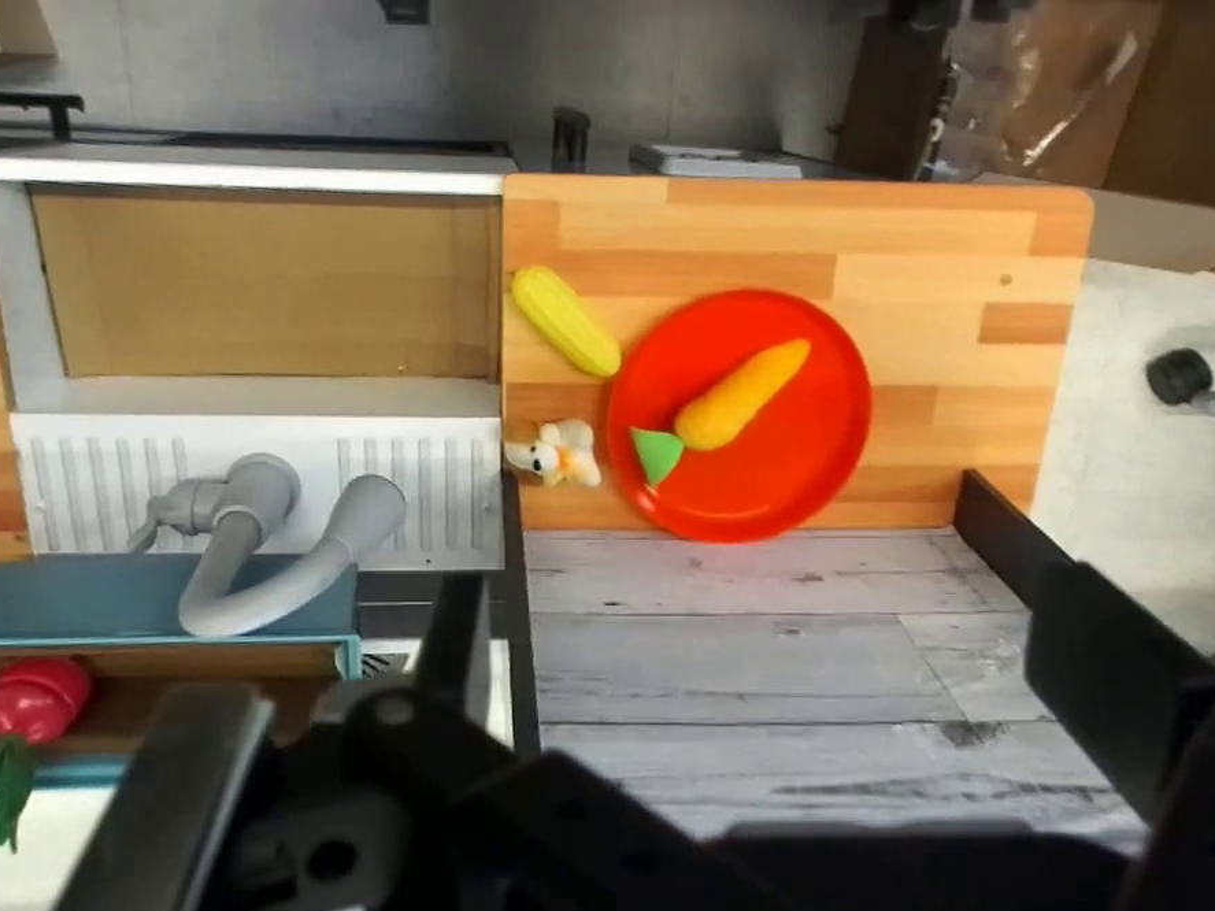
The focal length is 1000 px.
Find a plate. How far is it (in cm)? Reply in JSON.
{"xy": [793, 471], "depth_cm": 71.8}
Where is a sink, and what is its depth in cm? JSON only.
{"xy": [267, 396], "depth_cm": 71.8}
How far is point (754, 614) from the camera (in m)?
0.632
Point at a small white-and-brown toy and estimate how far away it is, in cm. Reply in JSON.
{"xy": [558, 452], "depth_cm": 67.9}
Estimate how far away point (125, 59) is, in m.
1.023
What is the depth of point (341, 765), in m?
0.111
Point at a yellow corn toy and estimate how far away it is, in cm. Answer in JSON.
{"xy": [565, 321], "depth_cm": 64.5}
